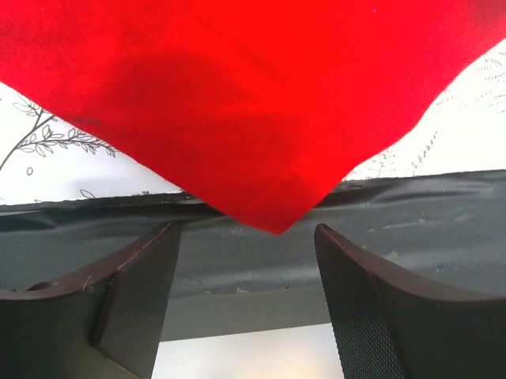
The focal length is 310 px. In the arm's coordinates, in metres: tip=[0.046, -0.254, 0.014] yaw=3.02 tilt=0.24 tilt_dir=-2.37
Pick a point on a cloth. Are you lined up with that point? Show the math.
Cloth: pixel (266, 96)
Spot straight below the gripper: (242, 224)
Gap right in the image ≈ 0.008 m
Gap up in the image ≈ 0.066 m
Image right, in the arm's axes = (cos(yaw), sin(yaw)) = (cos(3.02), sin(3.02)) = (-0.993, 0.121)
Image up, in the arm's axes = (-sin(yaw), cos(yaw)) = (-0.121, -0.993)
Move = gap right · image right + gap up · image up = 0.008 · (-0.993, 0.121) + 0.066 · (-0.121, -0.993) = (-0.016, -0.065) m
Goal = tip + move = (0.046, -0.254) + (-0.016, -0.065) = (0.030, -0.319) m
Distance to move = √((-0.016)² + (-0.065)²) = 0.067 m
Lined up (within 0.02 m)? 0.067 ≥ 0.02, so no
